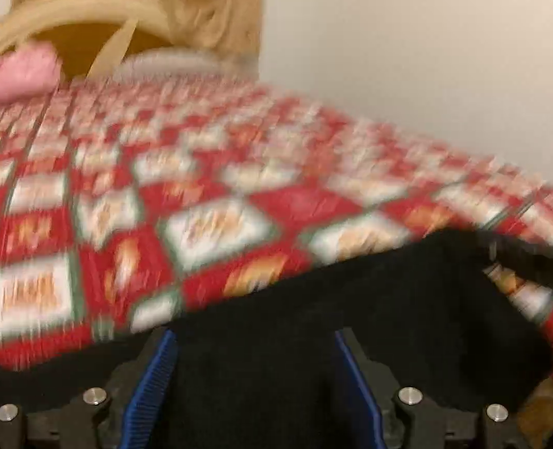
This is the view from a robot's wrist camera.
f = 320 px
**For the log: distance between the point at [281, 115] and the point at [201, 142]? (in inches) Tell me briefly.**
The distance is about 13.3 in.

**Which of these is closer to the viewer: the point at [31, 63] or the point at [281, 115]? Tell me briefly.**
Looks like the point at [281, 115].

**The point at [451, 128] and the point at [263, 166]: which one is nearer to the camera? Tell me briefly.**
Pretty sure it's the point at [263, 166].

**Depth to the point at [121, 423], please. (in inches) Tell me briefly.**
Looks like 2.4 in.

**What's the distance from my viewpoint to the point at [201, 142]? (in inches) Tell me briefly.**
About 20.3 in.

**From where this photo was taken, how far away is the point at [365, 240]? (in inches) Tell me briefly.**
That's 9.9 in.

